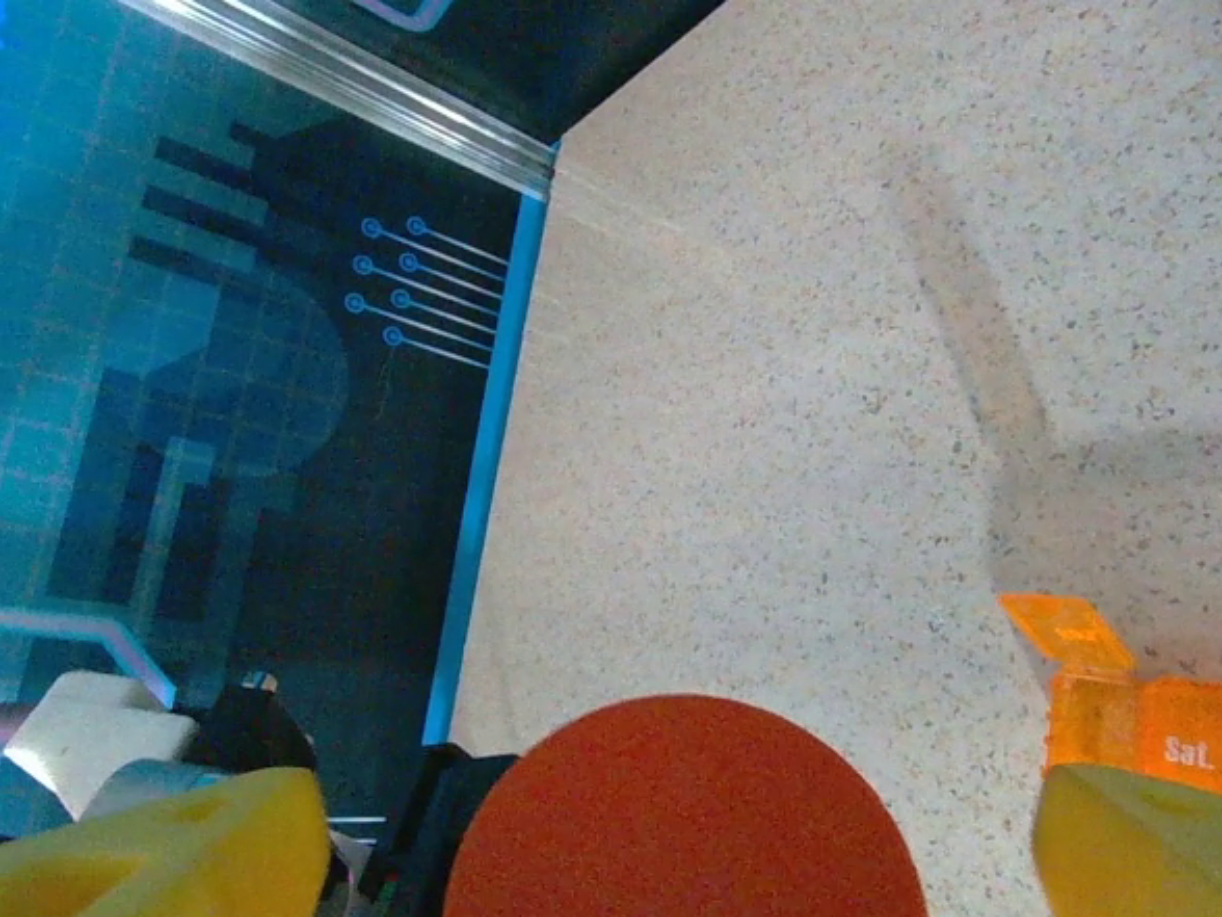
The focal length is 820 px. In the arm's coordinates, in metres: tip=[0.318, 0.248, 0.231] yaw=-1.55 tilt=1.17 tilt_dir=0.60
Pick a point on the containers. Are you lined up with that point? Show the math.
Containers: at (1171, 726)
Spot straight below the gripper: (678, 809)
Gap right in the image ≈ -0.021 m (measured parallel to the ground, though from here the point appears right of the landing spot)
Gap up in the image ≈ 0.029 m
Image right, in the arm's axes = (cos(yaw), sin(yaw)) = (cos(-1.55), sin(-1.55)) = (0.021, -1.000)
Image up, in the arm's axes = (-sin(yaw), cos(yaw)) = (1.000, 0.021)
Move = gap right · image right + gap up · image up = -0.021 · (0.021, -1.000) + 0.029 · (1.000, 0.021) = (0.029, 0.022) m
New position = tip + move = (0.318, 0.248) + (0.029, 0.022) = (0.347, 0.270) m
Length of the move = √(0.029² + 0.022²) = 0.036 m
Lined up (within 0.02 m)? 0.036 ≥ 0.02, so no
